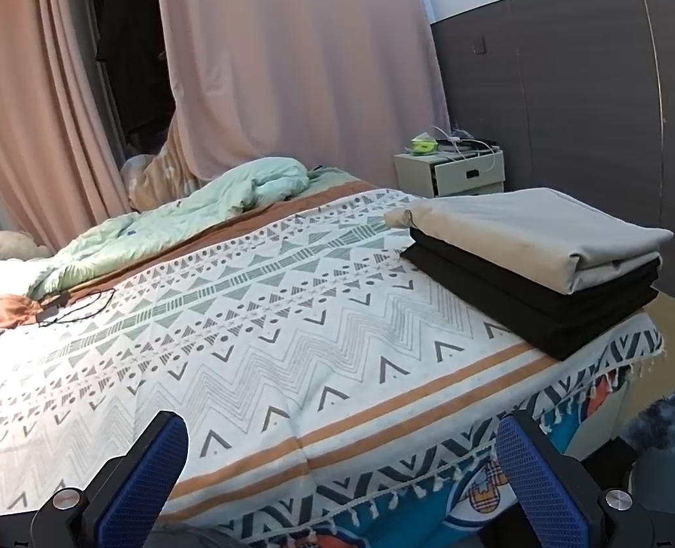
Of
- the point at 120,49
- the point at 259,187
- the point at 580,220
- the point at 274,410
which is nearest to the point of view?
the point at 274,410

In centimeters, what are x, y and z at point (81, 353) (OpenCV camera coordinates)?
(-57.5, 16.9, 75.5)

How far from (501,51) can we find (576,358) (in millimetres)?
1640

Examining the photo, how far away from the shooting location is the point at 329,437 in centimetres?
41.7

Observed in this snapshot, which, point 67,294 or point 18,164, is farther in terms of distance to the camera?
point 18,164

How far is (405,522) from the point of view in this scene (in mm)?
457

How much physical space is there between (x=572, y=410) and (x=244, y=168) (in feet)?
5.103

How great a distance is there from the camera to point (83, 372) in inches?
26.37

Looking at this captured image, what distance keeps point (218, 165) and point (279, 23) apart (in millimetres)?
773

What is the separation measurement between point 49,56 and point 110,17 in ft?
1.675

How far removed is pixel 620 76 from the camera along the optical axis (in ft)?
3.317

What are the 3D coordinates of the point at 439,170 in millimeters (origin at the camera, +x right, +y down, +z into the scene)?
(452, -463, 1705)

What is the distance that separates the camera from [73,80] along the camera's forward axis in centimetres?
144.3

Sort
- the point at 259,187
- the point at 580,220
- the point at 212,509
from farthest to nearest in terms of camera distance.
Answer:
1. the point at 259,187
2. the point at 580,220
3. the point at 212,509

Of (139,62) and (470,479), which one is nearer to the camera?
(470,479)

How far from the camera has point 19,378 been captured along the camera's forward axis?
2.316ft

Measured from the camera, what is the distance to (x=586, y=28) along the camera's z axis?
41.39 inches

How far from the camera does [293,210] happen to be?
52.33 inches

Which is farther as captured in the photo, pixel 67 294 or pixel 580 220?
pixel 67 294

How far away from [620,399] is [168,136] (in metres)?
2.181

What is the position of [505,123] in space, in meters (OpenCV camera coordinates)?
(0.802, -0.739, 1.721)

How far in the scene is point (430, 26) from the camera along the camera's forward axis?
1957 mm

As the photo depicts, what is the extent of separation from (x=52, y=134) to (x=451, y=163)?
6.259 feet
